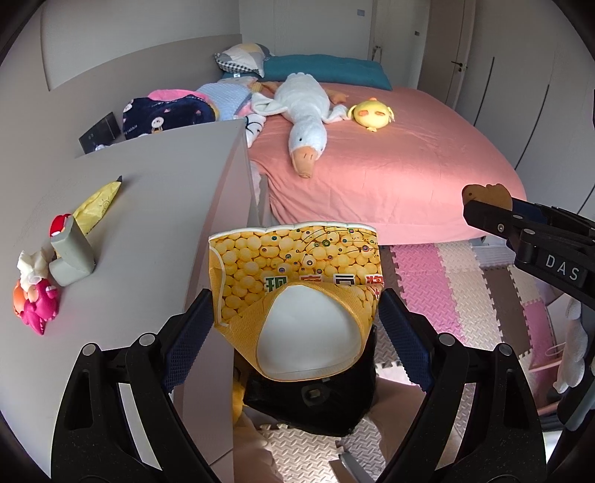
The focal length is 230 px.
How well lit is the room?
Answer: The room is evenly and fairly brightly lit, with no deep shadows over the main scene.
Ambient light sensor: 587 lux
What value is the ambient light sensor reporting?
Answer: 587 lux
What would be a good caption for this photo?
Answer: A gripper holds a yellow patterned package in a bedroom with plush toys on the bed.
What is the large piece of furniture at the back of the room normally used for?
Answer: It is a bed, normally used for sleeping or resting.
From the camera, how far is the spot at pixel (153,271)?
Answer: 17.3 centimetres.
